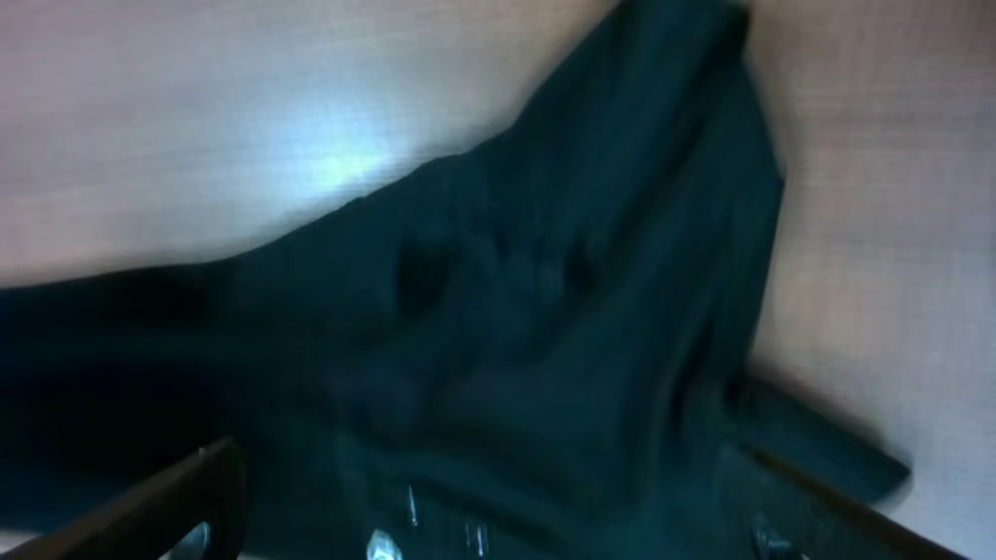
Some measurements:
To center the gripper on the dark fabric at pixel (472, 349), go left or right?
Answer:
That's left.
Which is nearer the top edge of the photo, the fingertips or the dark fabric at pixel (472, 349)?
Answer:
The dark fabric at pixel (472, 349) is closer to the top edge than the fingertips.
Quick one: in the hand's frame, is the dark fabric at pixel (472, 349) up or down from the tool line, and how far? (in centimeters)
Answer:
The gripper should go 7.8 centimeters down.
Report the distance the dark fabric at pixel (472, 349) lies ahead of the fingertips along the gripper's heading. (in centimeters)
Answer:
Around 16.2 centimeters forward.
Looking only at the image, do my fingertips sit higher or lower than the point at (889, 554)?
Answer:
In the image, the fingertips appear higher than the point at (889, 554).
